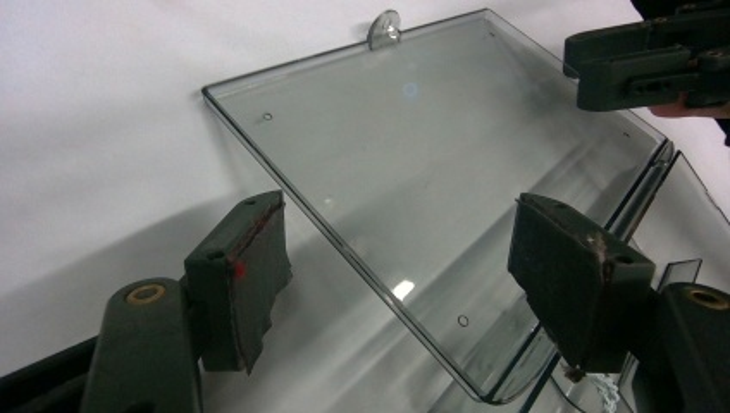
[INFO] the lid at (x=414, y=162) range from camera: 16.1 cm.
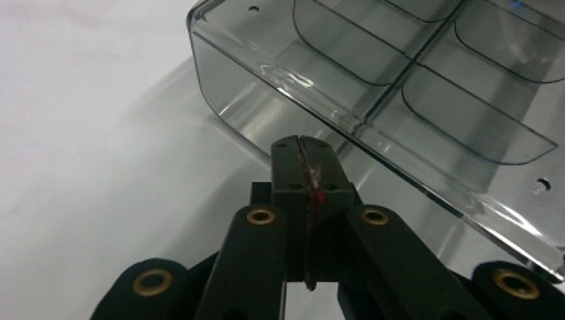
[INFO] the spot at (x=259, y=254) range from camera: 6.1 cm.
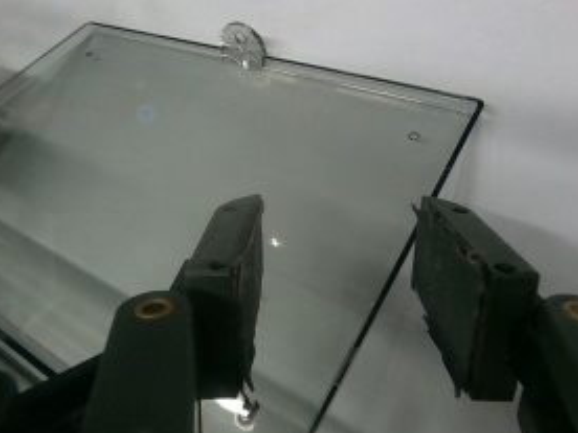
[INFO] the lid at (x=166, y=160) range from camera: 17.4 cm.
